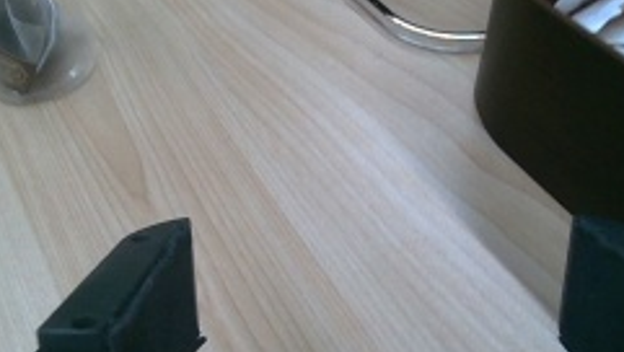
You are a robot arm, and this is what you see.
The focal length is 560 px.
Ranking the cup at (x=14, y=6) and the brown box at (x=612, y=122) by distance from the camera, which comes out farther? the cup
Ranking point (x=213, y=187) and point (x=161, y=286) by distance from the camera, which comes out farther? point (x=213, y=187)
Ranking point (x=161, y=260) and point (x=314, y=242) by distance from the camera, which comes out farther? point (x=314, y=242)
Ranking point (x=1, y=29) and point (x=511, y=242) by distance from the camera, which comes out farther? point (x=1, y=29)
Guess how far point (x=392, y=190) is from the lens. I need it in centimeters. ~19.8 centimeters
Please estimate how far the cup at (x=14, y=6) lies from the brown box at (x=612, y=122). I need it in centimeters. ~22.1 centimeters
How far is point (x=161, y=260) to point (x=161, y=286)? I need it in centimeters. ~0.4 centimeters
